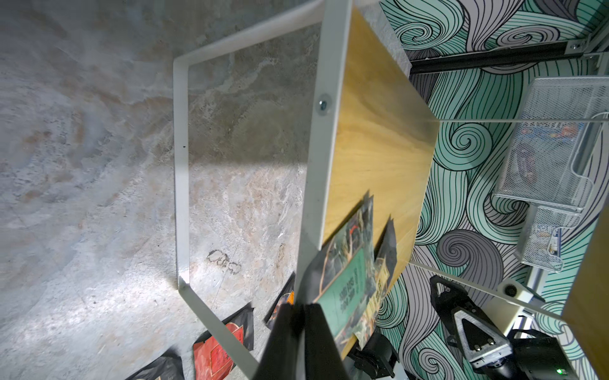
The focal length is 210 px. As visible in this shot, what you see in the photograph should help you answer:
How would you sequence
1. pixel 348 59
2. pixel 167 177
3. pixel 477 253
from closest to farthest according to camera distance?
pixel 348 59 < pixel 167 177 < pixel 477 253

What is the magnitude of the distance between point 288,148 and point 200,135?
0.127 m

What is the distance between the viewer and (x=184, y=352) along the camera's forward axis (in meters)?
0.239

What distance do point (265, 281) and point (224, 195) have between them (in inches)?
6.03

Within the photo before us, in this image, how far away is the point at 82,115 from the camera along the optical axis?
5.60 inches

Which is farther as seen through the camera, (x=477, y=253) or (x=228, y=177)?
(x=477, y=253)

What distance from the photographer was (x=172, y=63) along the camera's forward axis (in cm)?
17.5

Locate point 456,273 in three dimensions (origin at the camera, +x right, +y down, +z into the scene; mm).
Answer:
(516, 247, 704)

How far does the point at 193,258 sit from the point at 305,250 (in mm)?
176

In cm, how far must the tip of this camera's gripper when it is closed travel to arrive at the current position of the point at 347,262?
3.7

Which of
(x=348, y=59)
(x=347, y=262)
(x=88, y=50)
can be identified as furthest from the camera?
(x=88, y=50)

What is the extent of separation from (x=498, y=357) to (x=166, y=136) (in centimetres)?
54.0

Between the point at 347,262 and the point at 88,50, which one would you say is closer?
the point at 347,262

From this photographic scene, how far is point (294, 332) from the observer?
8.3 centimetres

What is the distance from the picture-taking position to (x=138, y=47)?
0.158m

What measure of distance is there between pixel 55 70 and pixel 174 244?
0.470 feet

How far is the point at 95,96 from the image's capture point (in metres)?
0.146

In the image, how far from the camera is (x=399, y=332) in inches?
32.61

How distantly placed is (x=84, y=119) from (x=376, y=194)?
7.96 inches

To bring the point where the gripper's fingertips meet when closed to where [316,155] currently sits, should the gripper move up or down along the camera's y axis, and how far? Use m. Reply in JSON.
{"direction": "up", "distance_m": 0.066}

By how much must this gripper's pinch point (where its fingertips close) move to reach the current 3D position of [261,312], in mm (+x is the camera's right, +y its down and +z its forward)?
(-61, 122, 236)

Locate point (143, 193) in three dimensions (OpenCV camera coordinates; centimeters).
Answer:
(-13.1, 0.0, 17.9)

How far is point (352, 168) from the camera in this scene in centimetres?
10.7

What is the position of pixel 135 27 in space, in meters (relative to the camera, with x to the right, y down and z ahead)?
(-0.120, -0.113, 0.155)

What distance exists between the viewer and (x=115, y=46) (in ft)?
0.486

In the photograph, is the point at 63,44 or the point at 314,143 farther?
the point at 63,44

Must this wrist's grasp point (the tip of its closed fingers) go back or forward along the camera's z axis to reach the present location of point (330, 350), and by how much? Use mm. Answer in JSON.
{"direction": "back", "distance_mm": 28}
